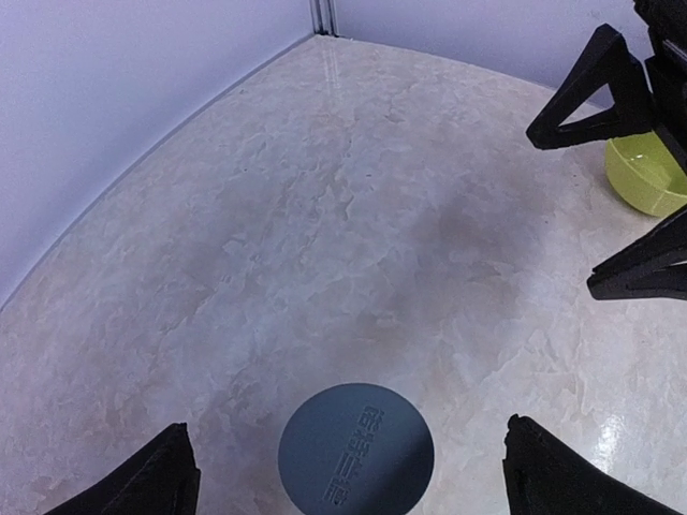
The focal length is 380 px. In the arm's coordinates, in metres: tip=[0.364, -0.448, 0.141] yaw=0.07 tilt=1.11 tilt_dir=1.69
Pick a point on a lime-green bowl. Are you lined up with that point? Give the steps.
Lime-green bowl: at (659, 199)
Where the gripper would land, going straight down: (355, 455)
Error right in the image ≈ 0.264 m
Error up in the image ≈ 0.170 m
Image right, in the arm's axes = (cos(yaw), sin(yaw)) = (cos(0.07), sin(0.07)) = (0.998, 0.070)
Image up, in the arm's axes = (-sin(yaw), cos(yaw)) = (-0.070, 0.998)
Move = error right · image right + error up · image up = 0.264 · (0.998, 0.070) + 0.170 · (-0.070, 0.998) = (0.252, 0.188) m
Target = tip + move = (0.364, -0.448) + (0.252, 0.188) = (0.616, -0.260) m
Length of the move = √(0.252² + 0.188²) = 0.314 m
Lined up (within 0.02 m)? 0.314 ≥ 0.02, so no
